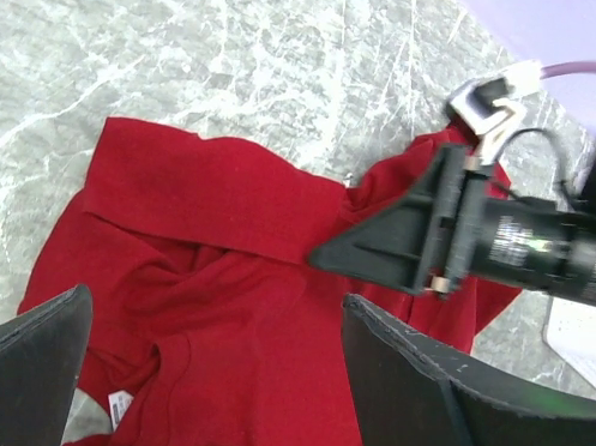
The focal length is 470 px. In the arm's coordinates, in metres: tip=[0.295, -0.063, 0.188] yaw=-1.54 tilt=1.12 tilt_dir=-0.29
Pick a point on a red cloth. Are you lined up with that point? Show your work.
Red cloth: pixel (188, 231)
Spot straight below the gripper: (74, 306)
Offset right in the picture ≈ 0.068 m
Offset up in the picture ≈ 0.052 m
Picture right, in the arm's axes = (cos(yaw), sin(yaw)) = (cos(-1.54), sin(-1.54)) = (0.031, -1.000)
Picture up, in the arm's axes = (-sin(yaw), cos(yaw)) = (1.000, 0.031)
Move = offset right × picture right + offset up × picture up = 0.068 × (0.031, -1.000) + 0.052 × (1.000, 0.031) = (0.054, -0.066) m
New position = tip + move = (0.295, -0.063) + (0.054, -0.066) = (0.349, -0.129) m
Length of the move = √(0.054² + (-0.066)²) = 0.085 m
Lined up (within 0.02 m)? 0.085 ≥ 0.02, so no
